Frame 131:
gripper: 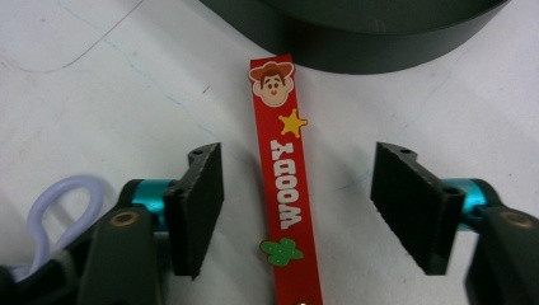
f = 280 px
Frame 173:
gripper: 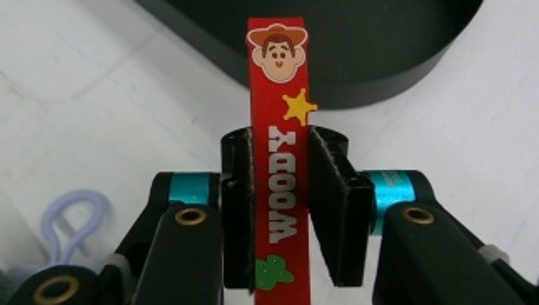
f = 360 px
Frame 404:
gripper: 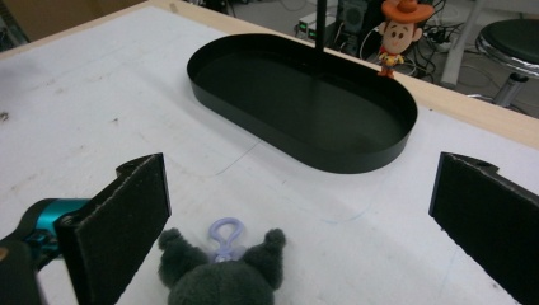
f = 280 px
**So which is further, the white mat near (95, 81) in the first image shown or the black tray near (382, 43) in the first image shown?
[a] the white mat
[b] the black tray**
[a] the white mat

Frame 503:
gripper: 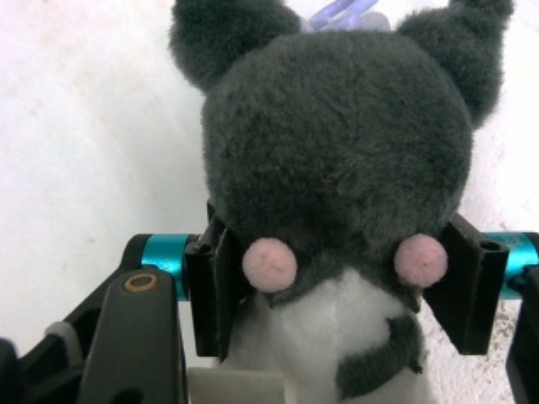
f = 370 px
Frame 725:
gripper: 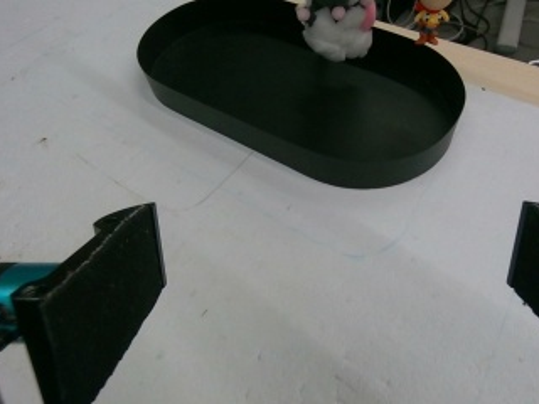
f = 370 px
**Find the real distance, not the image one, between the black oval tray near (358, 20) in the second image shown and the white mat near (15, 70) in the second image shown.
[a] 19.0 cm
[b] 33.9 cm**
[a] 19.0 cm

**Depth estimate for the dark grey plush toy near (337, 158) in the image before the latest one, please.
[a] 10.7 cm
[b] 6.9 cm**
[b] 6.9 cm

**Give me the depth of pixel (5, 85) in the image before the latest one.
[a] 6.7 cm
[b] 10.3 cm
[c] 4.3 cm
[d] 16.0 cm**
[d] 16.0 cm

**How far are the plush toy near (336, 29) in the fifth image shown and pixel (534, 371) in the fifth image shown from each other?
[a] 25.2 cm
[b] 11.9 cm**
[a] 25.2 cm

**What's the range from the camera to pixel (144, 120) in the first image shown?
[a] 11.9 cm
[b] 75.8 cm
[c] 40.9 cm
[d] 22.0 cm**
[a] 11.9 cm

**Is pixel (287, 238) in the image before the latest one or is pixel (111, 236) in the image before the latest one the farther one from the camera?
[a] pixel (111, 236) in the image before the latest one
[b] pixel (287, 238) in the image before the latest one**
[a] pixel (111, 236) in the image before the latest one

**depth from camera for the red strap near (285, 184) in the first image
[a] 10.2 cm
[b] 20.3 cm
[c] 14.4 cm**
[a] 10.2 cm

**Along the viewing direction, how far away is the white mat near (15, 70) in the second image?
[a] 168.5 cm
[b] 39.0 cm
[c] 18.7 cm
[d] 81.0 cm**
[c] 18.7 cm

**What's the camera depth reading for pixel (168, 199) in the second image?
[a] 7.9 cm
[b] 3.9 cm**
[a] 7.9 cm

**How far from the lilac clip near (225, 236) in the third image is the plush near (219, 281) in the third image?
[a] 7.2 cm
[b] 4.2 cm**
[a] 7.2 cm

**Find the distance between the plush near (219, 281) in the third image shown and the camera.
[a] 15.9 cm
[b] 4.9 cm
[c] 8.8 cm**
[a] 15.9 cm

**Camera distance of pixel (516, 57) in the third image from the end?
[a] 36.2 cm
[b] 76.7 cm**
[b] 76.7 cm

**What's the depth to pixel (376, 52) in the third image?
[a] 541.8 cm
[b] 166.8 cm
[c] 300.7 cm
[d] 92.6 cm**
[b] 166.8 cm

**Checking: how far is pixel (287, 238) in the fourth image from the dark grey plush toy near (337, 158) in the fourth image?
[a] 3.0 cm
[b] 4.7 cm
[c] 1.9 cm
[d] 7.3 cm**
[c] 1.9 cm

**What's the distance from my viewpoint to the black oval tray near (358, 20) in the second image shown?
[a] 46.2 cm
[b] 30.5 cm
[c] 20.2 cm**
[c] 20.2 cm

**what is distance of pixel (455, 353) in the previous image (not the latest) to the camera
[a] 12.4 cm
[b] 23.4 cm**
[a] 12.4 cm

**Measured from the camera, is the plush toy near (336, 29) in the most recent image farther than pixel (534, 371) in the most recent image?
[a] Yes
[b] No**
[a] Yes

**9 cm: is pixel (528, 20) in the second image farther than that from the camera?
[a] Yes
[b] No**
[a] Yes

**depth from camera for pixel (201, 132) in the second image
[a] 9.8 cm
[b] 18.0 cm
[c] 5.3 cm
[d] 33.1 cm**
[b] 18.0 cm

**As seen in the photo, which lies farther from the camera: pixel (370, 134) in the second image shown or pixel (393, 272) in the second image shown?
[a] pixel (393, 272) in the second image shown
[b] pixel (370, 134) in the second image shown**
[b] pixel (370, 134) in the second image shown

